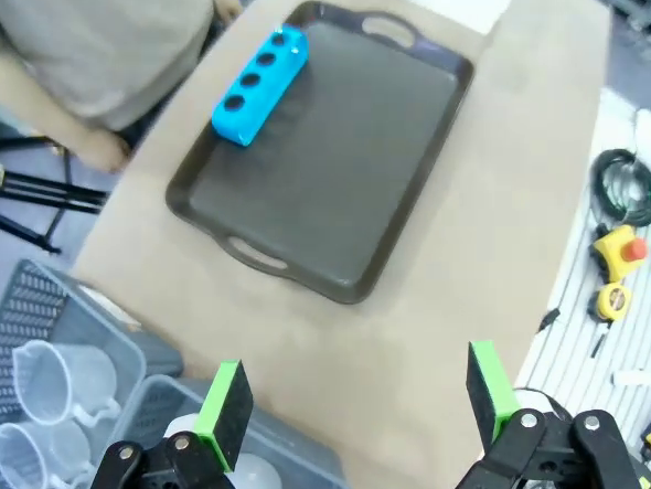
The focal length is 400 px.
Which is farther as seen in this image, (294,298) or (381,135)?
(381,135)

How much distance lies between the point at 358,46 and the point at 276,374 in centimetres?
47.3

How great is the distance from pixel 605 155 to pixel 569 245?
0.20 metres

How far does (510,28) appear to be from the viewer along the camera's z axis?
1.829ft

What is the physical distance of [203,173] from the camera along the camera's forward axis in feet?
1.69

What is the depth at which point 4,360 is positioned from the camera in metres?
0.40

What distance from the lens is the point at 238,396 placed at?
126mm

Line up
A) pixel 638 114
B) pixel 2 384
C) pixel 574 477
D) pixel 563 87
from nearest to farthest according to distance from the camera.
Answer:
1. pixel 574 477
2. pixel 2 384
3. pixel 563 87
4. pixel 638 114

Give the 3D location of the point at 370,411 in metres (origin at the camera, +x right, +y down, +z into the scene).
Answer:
(0.053, 0.197, 0.446)

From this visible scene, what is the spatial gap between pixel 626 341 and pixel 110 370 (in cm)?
83.5

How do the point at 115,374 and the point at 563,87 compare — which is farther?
the point at 563,87

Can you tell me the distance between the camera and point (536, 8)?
56.8cm

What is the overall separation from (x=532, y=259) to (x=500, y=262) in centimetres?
4.7

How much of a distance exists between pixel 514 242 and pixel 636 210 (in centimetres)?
37.2

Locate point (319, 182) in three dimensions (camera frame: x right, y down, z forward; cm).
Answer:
(-0.8, -7.8, 50.4)

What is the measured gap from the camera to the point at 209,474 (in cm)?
8.2

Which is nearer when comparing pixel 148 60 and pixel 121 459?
pixel 121 459

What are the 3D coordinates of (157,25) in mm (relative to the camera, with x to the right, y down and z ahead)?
(-258, -339, 518)

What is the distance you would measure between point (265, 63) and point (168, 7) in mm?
209

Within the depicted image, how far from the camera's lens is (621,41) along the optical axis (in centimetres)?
160.4

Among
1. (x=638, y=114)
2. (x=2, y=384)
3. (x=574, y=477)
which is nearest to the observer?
(x=574, y=477)

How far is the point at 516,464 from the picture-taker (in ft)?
0.24

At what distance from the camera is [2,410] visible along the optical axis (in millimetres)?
407
